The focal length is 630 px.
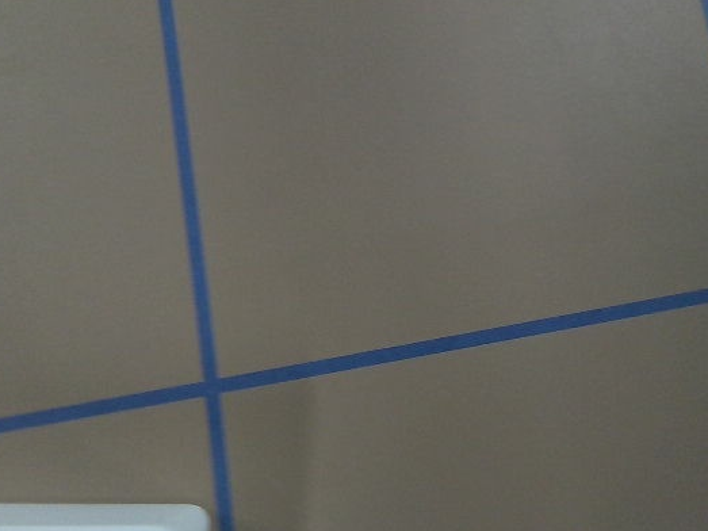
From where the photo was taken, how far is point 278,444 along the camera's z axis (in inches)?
16.33

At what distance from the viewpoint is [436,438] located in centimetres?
41.4

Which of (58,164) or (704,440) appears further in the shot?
(58,164)

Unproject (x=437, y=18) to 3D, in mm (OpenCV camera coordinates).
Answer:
(62, -182, 469)

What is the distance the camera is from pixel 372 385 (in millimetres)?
421

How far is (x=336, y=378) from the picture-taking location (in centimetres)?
42.2

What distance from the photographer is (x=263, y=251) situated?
1.439 ft

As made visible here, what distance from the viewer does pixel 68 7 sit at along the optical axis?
0.473 meters

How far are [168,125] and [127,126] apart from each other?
0.094ft

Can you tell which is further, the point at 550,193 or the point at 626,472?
the point at 550,193

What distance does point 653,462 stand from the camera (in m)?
0.410

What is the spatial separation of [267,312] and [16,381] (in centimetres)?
17.2

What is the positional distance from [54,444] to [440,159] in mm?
325

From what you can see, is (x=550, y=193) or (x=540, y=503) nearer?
(x=540, y=503)

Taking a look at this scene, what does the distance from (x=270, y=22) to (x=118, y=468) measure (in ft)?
1.080

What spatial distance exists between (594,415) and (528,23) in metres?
0.286

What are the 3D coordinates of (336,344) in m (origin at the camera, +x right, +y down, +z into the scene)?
(-0.012, 0.054, 0.426)

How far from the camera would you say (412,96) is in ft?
1.505

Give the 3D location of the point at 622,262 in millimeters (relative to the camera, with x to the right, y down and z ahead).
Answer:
(187, -2, 435)

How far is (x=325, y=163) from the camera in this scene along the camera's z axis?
45.0 cm

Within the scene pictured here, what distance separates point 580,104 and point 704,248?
0.135 metres
